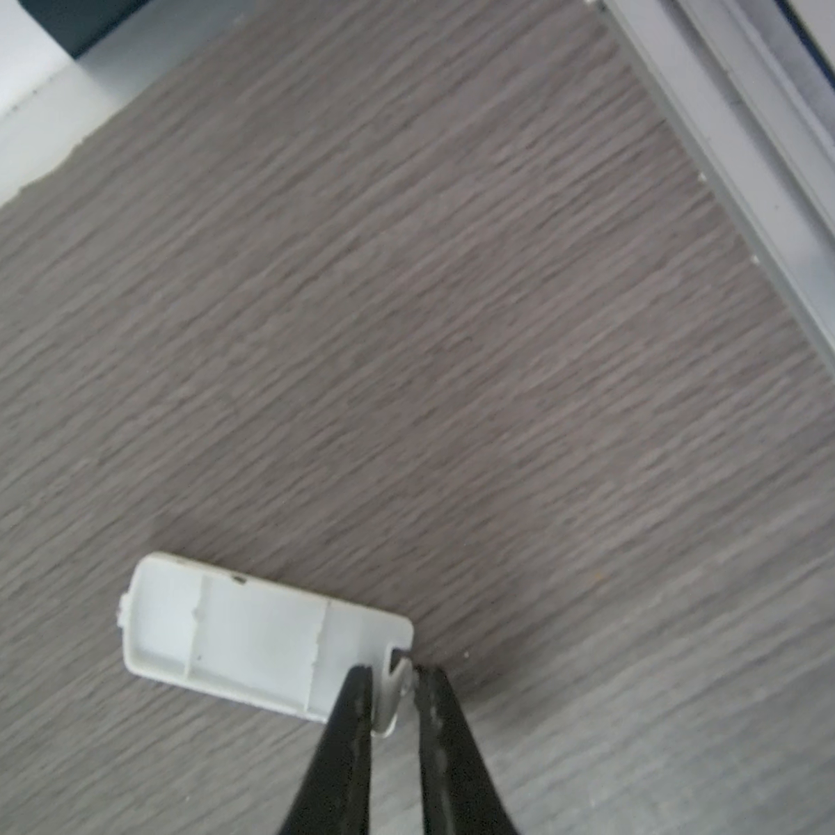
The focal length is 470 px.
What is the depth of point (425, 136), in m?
0.104
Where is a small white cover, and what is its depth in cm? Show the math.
Position in the image: (232, 636)
Opposite edges: (119, 605), (403, 681)
Apparent span = sqrt((403 - 119)**2 + (681 - 605)**2) = 294 px
Actual span ~ 6.4 cm
Distance from the camera = focal length * actual span / apparent span = 470 * 6.4 / 294 = 10.2 cm
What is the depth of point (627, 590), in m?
0.097
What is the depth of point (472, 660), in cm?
9.9
